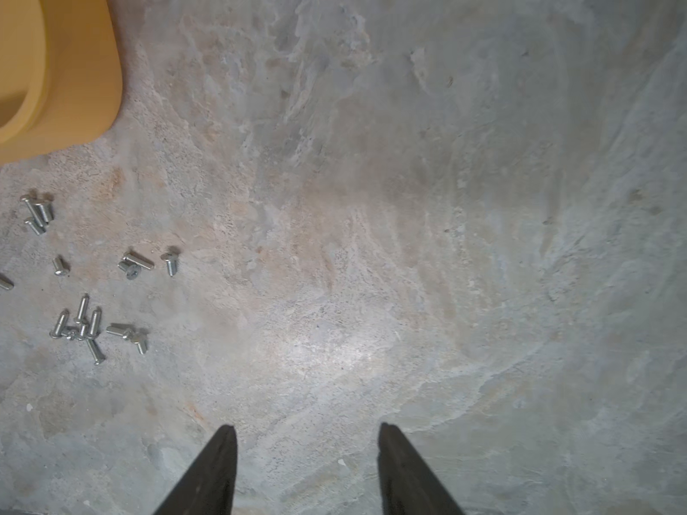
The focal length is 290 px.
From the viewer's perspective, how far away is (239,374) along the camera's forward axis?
0.721 ft

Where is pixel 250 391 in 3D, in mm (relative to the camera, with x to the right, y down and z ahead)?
(-76, 102, 222)

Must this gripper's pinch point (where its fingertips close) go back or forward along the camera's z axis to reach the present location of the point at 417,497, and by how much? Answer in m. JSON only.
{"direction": "back", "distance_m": 0.027}

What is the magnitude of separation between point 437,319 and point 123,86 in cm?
26.0

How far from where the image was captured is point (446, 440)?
220mm

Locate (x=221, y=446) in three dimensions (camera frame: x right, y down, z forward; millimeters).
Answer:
(-35, 50, 76)

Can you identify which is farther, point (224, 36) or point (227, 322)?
point (227, 322)

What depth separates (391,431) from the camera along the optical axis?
0.296 feet

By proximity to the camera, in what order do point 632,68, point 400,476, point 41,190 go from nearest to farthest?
point 400,476
point 632,68
point 41,190

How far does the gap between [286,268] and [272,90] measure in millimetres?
107

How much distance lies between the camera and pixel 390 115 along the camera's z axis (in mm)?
182

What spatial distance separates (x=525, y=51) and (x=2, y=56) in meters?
0.34

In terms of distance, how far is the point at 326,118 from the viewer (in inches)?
7.23

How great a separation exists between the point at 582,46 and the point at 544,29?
21 millimetres

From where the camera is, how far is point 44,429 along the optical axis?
0.804 ft

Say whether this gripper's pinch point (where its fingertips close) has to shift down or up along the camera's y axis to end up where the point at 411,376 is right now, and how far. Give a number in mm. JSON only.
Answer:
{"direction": "down", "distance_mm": 25}

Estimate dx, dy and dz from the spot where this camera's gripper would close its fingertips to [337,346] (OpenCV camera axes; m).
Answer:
(0.006, 0.006, 0.120)

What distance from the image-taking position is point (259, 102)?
183 millimetres

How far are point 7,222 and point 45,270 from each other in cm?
4.7

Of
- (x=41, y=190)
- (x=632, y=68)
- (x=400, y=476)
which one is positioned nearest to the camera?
(x=400, y=476)

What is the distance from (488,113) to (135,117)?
226 mm

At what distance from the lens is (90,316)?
21.9cm

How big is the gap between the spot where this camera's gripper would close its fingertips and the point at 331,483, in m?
0.19

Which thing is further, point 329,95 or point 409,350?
point 409,350

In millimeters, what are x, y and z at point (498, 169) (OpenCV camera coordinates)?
(89, -47, 185)

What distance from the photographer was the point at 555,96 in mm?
178

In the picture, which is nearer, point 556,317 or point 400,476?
point 400,476
